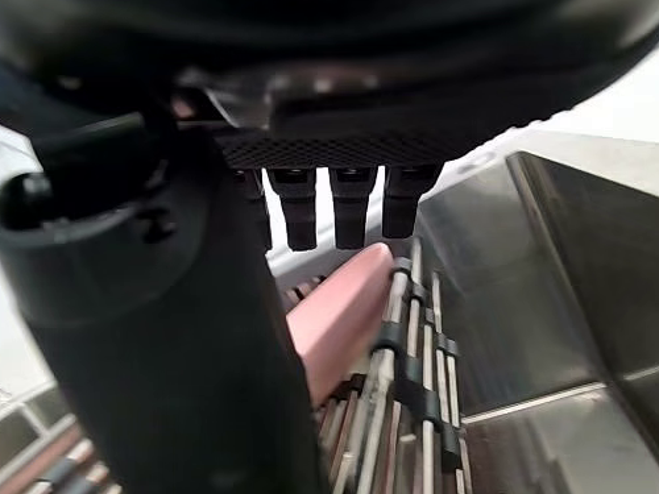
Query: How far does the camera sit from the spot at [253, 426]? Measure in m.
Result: approx. 0.064 m
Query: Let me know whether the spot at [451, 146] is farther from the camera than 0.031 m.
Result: yes
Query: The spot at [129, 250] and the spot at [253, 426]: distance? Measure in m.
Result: approx. 0.034 m
